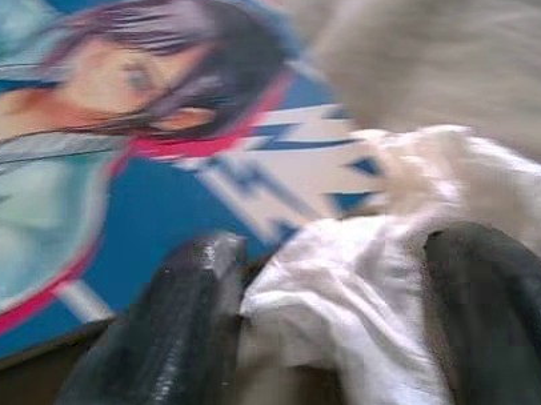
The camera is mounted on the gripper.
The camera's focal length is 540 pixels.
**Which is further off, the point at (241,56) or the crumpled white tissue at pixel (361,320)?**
Farther: the point at (241,56)

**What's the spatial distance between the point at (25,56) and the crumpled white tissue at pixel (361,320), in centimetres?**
About 9.5 cm, straight-line.

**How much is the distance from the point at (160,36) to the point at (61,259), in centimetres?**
Straight line: 6.3 cm.

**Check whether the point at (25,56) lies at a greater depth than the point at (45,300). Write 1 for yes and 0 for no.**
1

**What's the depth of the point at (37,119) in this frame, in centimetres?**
Around 11.8 cm.

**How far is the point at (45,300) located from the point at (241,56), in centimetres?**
Around 7.3 cm.

